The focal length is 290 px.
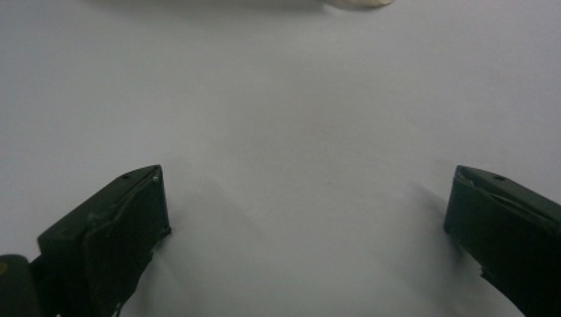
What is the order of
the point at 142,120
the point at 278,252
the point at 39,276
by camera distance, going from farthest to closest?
the point at 142,120 > the point at 278,252 > the point at 39,276

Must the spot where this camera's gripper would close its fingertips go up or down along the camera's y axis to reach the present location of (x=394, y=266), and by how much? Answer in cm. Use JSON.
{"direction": "down", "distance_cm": 2.9}

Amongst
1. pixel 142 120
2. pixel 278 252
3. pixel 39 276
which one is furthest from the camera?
pixel 142 120

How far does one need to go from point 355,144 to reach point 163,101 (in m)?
0.084

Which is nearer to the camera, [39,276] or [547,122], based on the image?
[39,276]

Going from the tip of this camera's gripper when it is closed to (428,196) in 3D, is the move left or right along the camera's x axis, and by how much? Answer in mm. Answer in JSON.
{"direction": "right", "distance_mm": 44}

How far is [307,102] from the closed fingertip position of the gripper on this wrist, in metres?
0.033

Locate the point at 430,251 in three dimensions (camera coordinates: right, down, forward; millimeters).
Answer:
(50, 31, 94)

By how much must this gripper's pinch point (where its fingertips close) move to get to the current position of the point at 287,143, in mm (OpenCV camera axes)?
(-6, -13, 3)

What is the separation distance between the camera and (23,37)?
0.145m

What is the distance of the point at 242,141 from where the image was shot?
0.382ft

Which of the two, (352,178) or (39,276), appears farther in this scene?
(352,178)

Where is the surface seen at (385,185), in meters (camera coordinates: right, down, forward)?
(0.040, 0.010, 0.108)

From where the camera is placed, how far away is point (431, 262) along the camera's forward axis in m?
0.095

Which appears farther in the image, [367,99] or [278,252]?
[367,99]

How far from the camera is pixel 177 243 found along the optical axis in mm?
93

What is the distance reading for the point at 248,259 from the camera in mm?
97

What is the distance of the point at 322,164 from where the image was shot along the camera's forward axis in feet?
0.366

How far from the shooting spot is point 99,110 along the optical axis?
0.125 metres

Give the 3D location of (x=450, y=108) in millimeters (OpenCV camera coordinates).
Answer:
(73, -21, 122)

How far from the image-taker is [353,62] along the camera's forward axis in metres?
0.134

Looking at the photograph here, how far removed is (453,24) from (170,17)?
145 mm

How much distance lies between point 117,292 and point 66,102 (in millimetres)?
104

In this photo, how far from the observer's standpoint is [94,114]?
12.4 cm

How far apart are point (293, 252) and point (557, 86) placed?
137 millimetres

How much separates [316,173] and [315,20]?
8.5 cm

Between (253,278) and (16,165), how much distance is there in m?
0.105
